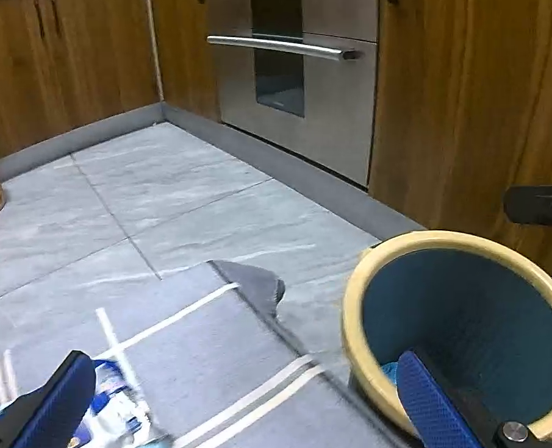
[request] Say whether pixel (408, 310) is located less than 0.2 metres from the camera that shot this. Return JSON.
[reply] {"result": false}
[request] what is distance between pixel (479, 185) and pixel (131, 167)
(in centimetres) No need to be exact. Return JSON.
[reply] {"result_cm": 104}
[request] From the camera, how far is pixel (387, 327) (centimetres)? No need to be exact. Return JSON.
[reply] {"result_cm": 43}
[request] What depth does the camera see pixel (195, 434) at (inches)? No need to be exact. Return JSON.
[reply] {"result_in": 10}
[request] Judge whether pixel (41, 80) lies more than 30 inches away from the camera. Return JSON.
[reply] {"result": true}
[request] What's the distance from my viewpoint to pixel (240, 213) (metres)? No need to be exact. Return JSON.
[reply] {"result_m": 0.93}
